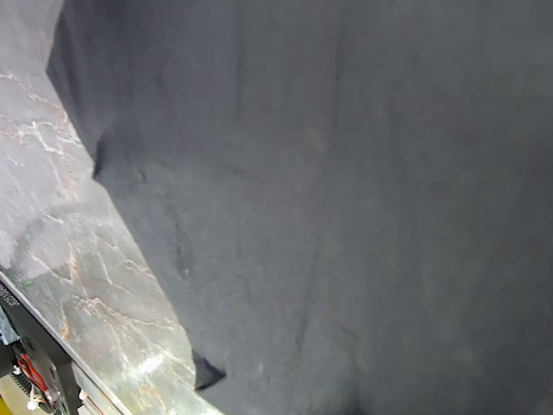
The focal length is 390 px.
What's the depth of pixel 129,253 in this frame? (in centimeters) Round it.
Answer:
From where the picture was taken, pixel 129,253 is about 15 centimeters away.
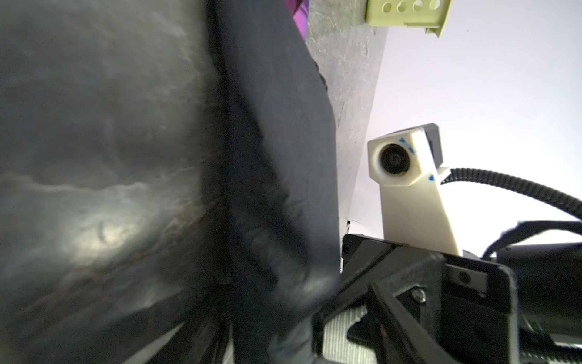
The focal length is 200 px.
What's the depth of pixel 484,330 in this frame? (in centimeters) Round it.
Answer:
From where the picture was taken, pixel 484,330 is about 10 centimeters away.
